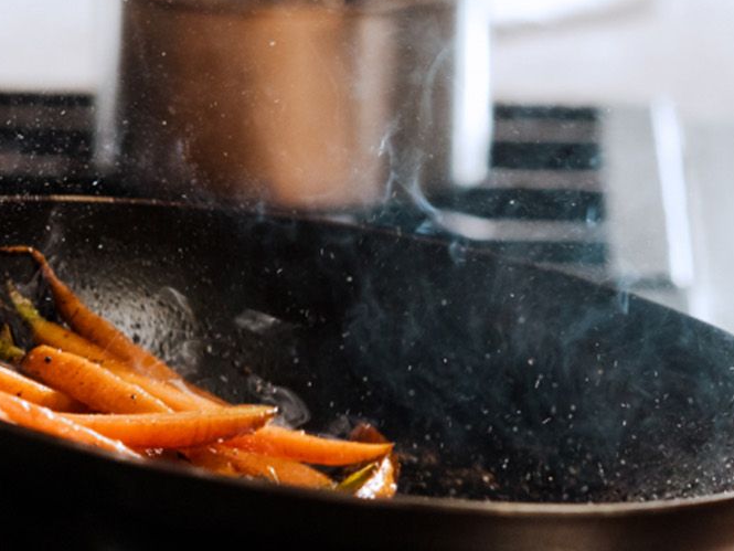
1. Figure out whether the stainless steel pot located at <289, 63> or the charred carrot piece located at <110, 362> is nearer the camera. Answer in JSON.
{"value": "charred carrot piece"}
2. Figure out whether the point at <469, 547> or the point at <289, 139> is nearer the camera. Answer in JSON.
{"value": "point at <469, 547>"}
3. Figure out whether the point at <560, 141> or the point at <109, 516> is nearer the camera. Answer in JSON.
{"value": "point at <109, 516>"}
